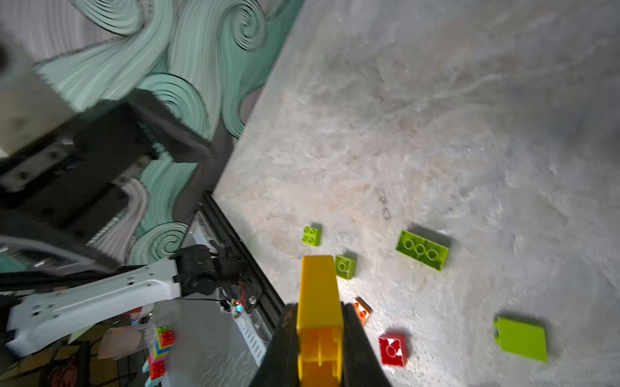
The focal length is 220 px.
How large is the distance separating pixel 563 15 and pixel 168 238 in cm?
99.9

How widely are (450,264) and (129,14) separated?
28.90 inches

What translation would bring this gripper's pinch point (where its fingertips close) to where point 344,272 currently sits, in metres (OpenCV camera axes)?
(0.049, 0.080, 0.278)

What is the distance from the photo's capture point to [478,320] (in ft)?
0.902

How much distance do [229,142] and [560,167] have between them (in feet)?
2.403

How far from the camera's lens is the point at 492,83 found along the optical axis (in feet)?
1.014

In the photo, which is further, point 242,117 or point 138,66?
point 242,117

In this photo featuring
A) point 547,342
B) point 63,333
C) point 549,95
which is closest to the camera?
point 547,342

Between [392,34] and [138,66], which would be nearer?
[392,34]

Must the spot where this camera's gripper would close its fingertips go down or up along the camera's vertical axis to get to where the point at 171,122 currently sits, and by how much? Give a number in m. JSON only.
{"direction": "up", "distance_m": 0.108}

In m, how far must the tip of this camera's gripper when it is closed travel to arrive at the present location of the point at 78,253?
0.183

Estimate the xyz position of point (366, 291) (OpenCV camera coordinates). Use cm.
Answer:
(8.3, 15.4, 36.0)

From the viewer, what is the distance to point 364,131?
41.4 cm

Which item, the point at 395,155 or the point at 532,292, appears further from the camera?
the point at 395,155

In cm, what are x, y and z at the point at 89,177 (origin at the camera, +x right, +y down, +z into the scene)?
(-18.8, -1.1, 18.0)

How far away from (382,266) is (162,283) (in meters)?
0.393

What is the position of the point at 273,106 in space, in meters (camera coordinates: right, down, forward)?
(-0.115, -0.216, 0.592)

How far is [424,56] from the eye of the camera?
371 mm

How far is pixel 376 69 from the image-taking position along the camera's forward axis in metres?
0.421

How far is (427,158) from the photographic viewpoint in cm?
34.2

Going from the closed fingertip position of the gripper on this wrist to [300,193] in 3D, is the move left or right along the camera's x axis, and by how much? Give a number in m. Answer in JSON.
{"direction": "left", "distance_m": 0.033}

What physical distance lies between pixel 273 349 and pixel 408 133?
1.204ft

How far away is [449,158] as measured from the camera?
324 mm

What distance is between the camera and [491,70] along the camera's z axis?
0.311 m

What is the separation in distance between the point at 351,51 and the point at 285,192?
1.048 feet

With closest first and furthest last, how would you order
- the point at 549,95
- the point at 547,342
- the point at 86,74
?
1. the point at 547,342
2. the point at 549,95
3. the point at 86,74

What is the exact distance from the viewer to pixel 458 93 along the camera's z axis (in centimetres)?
33.2
